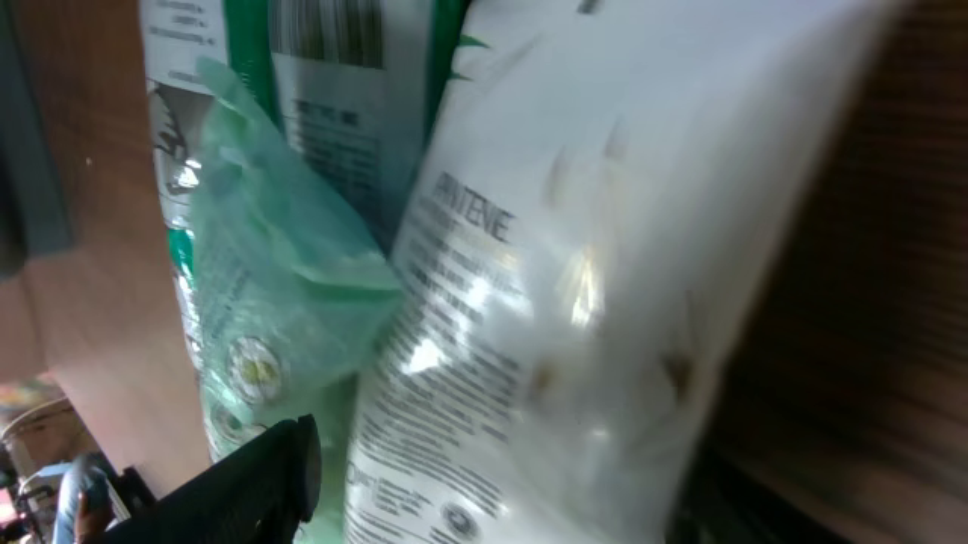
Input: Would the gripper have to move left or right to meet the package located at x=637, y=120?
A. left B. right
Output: B
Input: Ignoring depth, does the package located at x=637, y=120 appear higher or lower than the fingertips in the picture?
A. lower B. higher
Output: B
